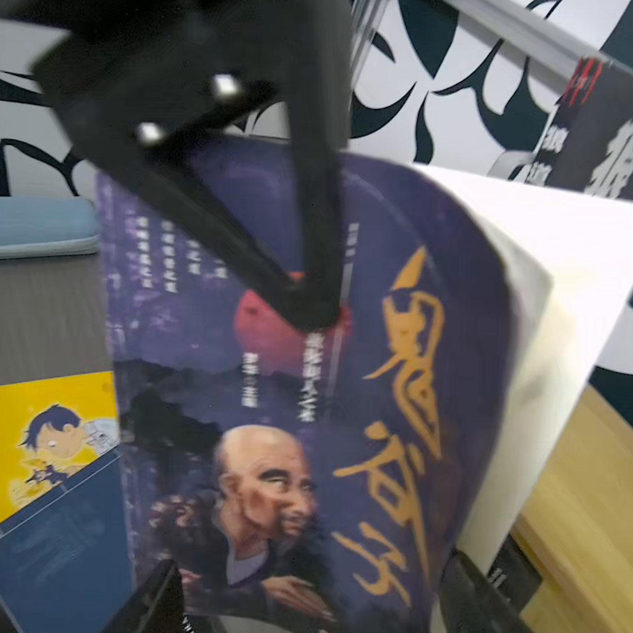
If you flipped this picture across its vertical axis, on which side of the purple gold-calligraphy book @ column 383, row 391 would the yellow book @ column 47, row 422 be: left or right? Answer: right
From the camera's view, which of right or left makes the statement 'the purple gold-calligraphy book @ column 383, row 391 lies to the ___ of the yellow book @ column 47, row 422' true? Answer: right
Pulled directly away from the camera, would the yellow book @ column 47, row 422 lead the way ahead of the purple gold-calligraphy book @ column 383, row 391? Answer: yes
